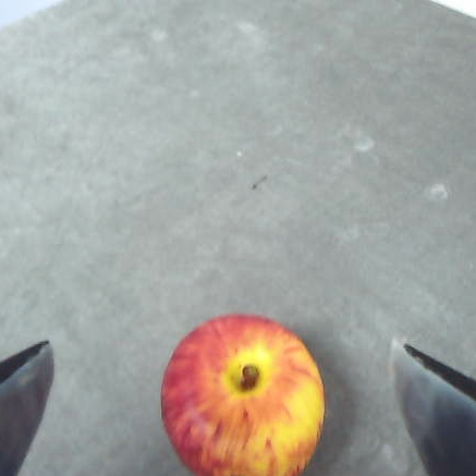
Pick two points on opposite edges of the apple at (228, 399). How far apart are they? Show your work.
Actual size ≈ 6.7 cm
Edges: (162, 393), (323, 408)
Size in pixels = √((323 - 162)² + (408 - 393)²) = 162 px
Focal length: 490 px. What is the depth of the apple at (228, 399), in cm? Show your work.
Depth = focal length · actual size / size in pixels = 490 · 6.7 / 162 = 20.3 cm
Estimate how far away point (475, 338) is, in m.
0.265
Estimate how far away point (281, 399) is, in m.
0.193
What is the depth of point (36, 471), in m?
0.247
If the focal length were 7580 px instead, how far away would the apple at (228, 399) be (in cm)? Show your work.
Depth = focal length · actual size / size in pixels = 7580 · 6.7 / 162 = 313.5 cm
